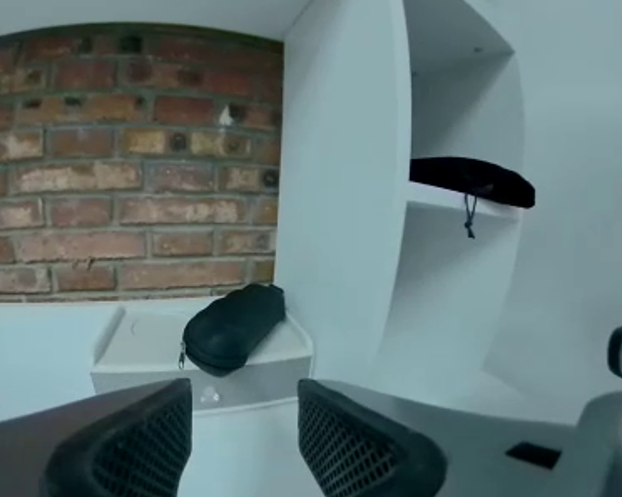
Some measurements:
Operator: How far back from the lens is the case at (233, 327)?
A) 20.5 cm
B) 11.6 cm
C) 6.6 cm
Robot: A
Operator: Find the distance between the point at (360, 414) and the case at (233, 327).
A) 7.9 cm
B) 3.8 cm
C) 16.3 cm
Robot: C
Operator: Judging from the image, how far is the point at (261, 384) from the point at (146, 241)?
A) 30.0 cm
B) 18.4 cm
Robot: A
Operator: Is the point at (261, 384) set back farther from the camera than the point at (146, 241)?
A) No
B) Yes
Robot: A
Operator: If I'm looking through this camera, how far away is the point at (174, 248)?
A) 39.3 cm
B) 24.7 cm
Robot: A
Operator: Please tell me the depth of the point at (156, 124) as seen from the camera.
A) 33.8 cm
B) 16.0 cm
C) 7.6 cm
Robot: A
